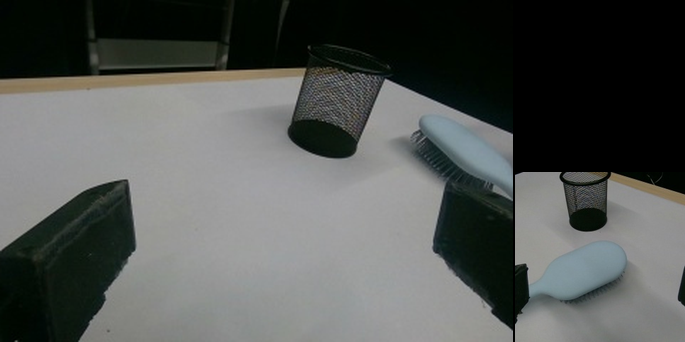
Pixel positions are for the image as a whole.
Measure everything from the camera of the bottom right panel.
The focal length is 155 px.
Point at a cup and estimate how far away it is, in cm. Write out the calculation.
Position in the image: (586, 201)
Edge pixels: (566, 201), (606, 201)
Span in the image = 606 - 566 = 40 px
Real span ≈ 7.6 cm
Distance from the camera = focal length · real span / span in the image = 155 · 7.6 / 40 = 29.4 cm
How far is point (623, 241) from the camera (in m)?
0.288
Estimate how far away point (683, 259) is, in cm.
24.8
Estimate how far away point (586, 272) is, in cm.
20.0
